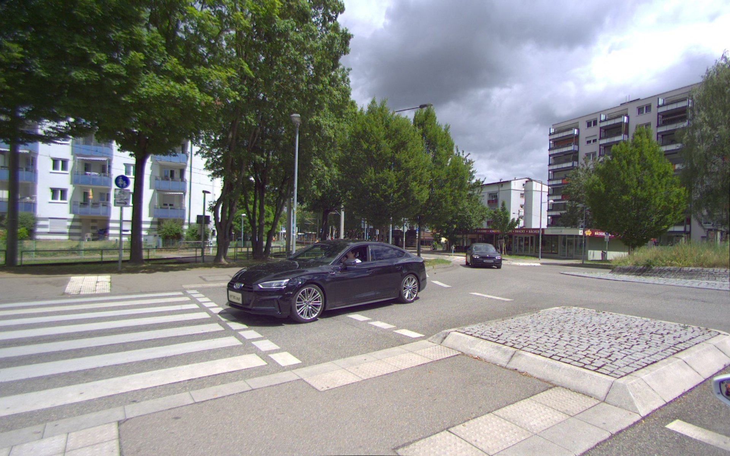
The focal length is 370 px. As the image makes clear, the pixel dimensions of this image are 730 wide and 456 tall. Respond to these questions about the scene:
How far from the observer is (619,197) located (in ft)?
96.9

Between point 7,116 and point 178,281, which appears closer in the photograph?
point 178,281

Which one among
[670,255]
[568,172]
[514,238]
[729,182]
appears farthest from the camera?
[568,172]

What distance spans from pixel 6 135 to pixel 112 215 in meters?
29.1

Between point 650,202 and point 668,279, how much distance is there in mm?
20457

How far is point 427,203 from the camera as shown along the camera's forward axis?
23766 mm

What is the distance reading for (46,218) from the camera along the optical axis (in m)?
35.0

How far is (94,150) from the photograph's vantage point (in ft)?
115

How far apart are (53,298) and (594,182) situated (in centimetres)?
3347

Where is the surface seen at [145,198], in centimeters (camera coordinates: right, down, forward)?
(-2234, -312, 3764)

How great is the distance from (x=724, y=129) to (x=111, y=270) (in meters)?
42.8

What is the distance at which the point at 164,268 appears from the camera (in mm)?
12376

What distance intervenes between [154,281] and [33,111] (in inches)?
227

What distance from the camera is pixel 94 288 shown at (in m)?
9.09

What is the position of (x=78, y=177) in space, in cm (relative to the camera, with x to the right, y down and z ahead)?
(-2678, -475, 3467)

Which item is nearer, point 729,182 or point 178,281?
point 178,281

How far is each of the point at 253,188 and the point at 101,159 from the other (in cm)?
2590

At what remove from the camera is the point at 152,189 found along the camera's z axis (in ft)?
124

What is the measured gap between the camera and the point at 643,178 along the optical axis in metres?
27.6

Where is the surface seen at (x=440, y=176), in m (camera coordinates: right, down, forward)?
(4.10, -2.91, 21.05)

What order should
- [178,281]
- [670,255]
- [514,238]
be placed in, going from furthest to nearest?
[514,238], [670,255], [178,281]

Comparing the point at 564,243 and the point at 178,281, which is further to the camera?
the point at 564,243

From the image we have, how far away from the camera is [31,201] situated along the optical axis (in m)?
34.0
